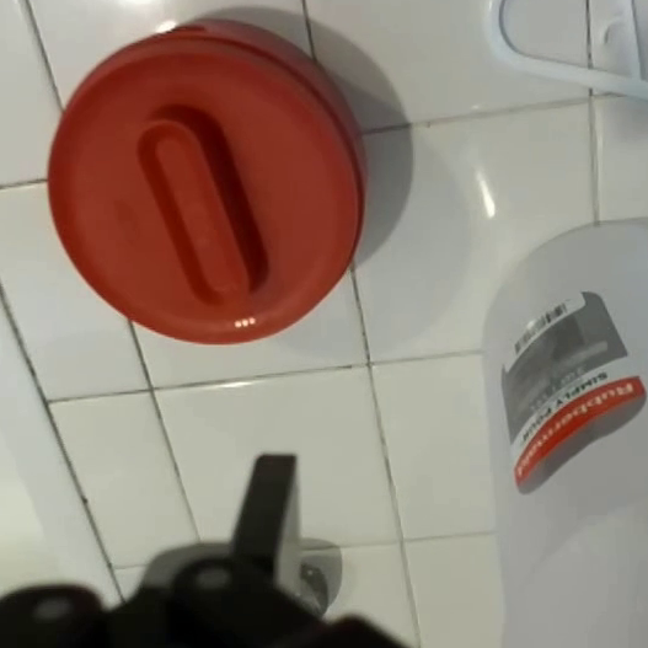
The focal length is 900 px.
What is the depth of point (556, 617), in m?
0.223
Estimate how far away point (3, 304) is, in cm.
43.7
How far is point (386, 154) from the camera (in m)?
0.386
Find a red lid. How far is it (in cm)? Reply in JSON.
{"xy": [198, 197], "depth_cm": 32.4}
